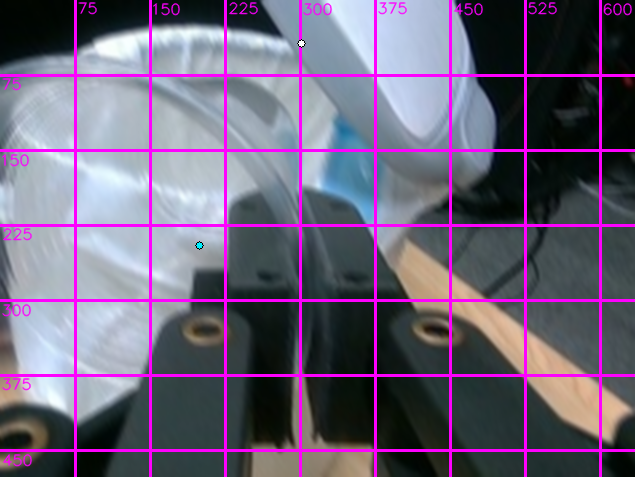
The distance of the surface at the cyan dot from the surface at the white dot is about 6.6 centimeters.
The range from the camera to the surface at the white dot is 16.9 centimeters.
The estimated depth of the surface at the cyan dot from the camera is 16.7 centimeters.
